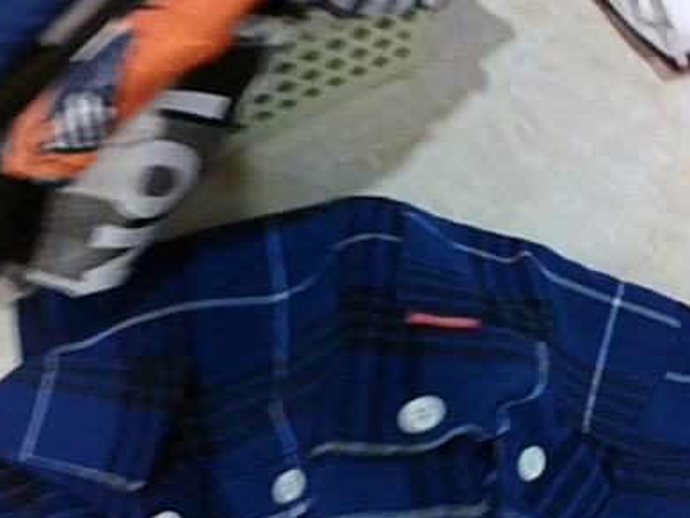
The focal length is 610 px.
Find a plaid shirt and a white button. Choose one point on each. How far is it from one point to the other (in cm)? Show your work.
Plaid shirt: pixel (408, 472), depth: about 18.5 cm
White button: pixel (424, 413), depth: about 18.8 cm
Difference in the image plane: about 1.9 cm
Depth difference = 18.8 - 18.5 = 0.3 cm
Total distance = sqrt(difference in the image plane^2 + depth difference^2) = sqrt(1.9^2 + 0.3^2) = 1.9 cm
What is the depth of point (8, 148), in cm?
17.2
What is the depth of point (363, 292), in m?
0.227
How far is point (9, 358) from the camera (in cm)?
27.0
